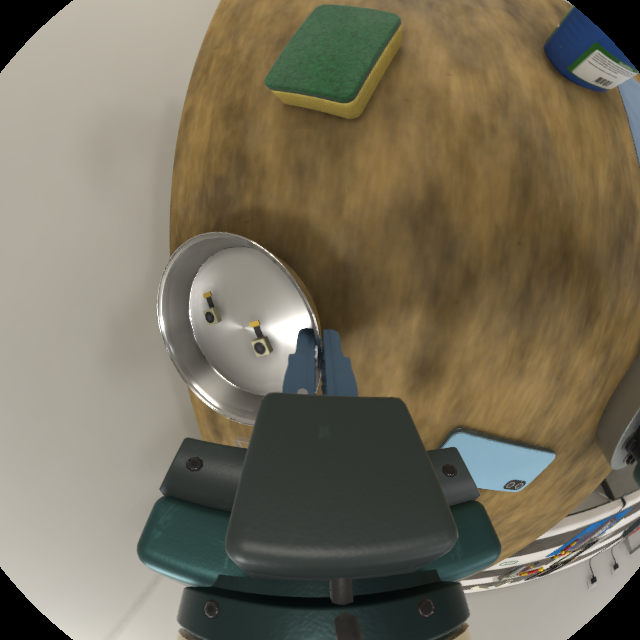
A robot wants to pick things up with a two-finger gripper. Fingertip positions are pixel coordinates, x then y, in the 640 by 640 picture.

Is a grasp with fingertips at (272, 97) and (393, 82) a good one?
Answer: Yes

